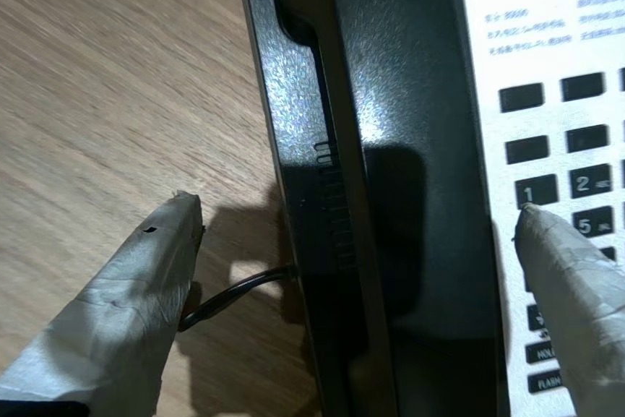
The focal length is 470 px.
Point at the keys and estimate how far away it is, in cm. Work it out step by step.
Location: (603, 180)
Edges: (570, 185), (610, 176)
Size in pixels = √((610 - 570)² + (185 - 176)²) = 41 px
Physical size ≈ 1.4 cm
Distance = focal length · physical size / size in pixels = 470 · 1.4 / 41 = 16.0 cm
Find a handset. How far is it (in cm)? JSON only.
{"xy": [401, 187], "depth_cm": 13.4}
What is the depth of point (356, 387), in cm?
15.3
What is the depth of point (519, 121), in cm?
15.3
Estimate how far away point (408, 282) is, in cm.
13.7
